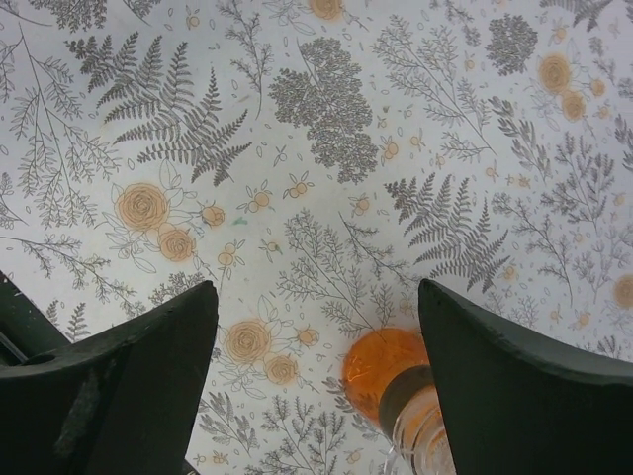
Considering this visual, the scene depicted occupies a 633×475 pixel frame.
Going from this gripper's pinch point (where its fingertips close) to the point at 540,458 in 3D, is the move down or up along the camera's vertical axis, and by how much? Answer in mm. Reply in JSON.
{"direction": "down", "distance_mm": 20}

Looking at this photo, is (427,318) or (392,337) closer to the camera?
(427,318)

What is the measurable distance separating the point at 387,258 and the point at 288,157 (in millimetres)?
133

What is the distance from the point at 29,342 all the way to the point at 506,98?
1.605 feet

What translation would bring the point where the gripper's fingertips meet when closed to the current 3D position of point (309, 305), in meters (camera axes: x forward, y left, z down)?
(0.210, 0.009, 0.039)

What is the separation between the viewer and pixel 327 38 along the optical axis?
1.130 feet

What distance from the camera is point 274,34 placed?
1.095ft

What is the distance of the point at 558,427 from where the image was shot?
0.063m

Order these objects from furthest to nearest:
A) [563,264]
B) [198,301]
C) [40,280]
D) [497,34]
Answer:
[563,264], [497,34], [40,280], [198,301]

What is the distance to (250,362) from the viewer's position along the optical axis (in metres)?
0.350

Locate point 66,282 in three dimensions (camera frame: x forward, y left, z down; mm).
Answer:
(310, 205, 33)

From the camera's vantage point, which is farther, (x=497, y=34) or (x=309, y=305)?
(x=497, y=34)

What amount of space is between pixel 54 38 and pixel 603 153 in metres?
0.538

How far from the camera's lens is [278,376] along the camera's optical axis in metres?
0.357

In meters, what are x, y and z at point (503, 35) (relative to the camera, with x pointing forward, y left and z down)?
(0.385, -0.184, -0.207)

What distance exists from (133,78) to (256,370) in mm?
269

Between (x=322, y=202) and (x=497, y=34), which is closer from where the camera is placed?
(x=322, y=202)

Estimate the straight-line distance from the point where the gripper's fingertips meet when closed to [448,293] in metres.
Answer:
0.050

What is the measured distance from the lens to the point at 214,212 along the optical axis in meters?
0.333

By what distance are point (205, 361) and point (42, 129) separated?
0.273 m

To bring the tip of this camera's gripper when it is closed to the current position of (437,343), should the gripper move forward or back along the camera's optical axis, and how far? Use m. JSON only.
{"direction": "back", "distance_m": 0.022}

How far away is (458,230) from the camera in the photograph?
1.277ft

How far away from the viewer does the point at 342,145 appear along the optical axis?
355 mm

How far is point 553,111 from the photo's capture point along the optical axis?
40.5cm

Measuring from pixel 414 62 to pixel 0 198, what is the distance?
37.0cm

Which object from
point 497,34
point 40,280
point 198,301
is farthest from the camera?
point 497,34

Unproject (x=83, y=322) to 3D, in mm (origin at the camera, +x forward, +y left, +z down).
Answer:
(316, 195, 66)
